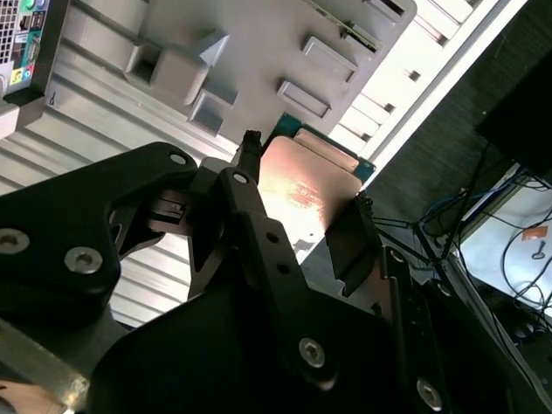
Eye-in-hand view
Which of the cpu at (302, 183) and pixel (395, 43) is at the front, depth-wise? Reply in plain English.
It's the cpu at (302, 183).

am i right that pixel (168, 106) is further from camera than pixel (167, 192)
yes

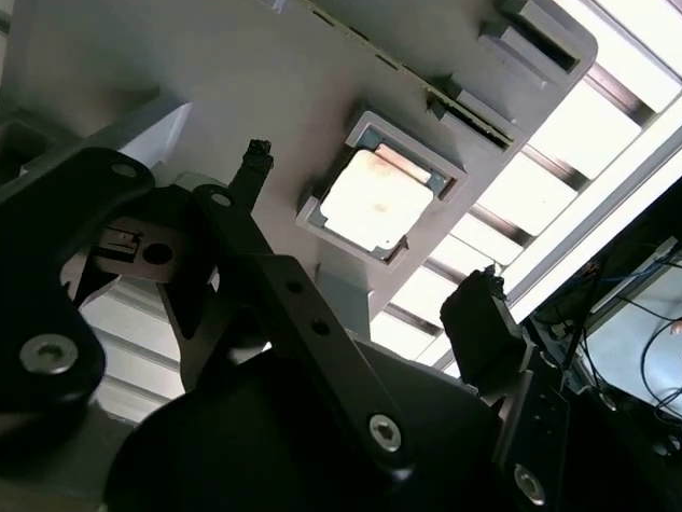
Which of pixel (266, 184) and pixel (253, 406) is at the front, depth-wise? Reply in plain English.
It's pixel (253, 406).

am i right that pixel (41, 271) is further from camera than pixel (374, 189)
no

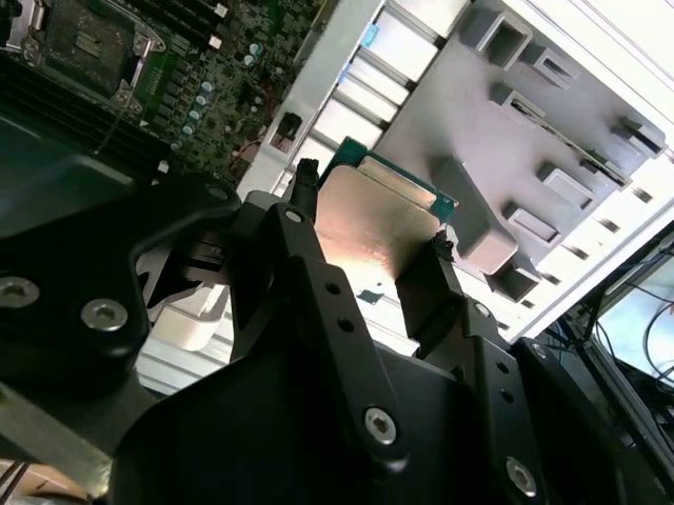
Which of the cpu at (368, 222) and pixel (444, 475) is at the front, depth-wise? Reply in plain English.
It's pixel (444, 475).

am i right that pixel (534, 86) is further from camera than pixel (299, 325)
yes

